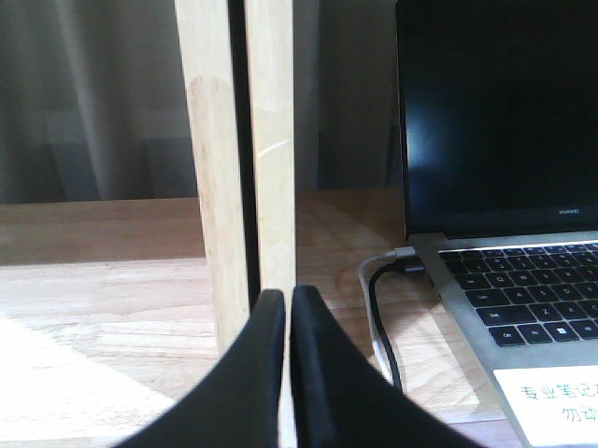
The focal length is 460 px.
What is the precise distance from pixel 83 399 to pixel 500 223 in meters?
0.365

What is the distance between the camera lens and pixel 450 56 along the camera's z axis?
0.409 meters

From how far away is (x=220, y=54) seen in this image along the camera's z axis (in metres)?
0.172

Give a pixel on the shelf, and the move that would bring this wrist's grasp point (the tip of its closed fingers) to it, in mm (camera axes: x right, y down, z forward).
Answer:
(225, 168), offset (-27, -46, 74)

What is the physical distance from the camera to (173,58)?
571 mm

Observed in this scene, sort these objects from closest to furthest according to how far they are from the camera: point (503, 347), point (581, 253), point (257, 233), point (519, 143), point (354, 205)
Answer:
point (257, 233) → point (503, 347) → point (581, 253) → point (519, 143) → point (354, 205)

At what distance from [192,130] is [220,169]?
21 mm

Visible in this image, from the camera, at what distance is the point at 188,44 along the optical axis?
0.167 meters

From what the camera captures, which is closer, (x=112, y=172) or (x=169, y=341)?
(x=169, y=341)

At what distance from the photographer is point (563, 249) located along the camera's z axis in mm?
398

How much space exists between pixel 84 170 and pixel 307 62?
0.332 m

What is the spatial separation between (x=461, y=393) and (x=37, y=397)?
0.863 feet

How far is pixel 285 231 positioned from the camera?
217 millimetres

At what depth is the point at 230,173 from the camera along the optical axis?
0.643 ft

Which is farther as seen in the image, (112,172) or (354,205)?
(112,172)

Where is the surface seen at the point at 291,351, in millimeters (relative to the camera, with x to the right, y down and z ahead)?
(1, 33, 105)

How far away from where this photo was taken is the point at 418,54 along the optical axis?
410mm

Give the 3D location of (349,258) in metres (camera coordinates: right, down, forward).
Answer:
(0.056, 0.048, 0.418)
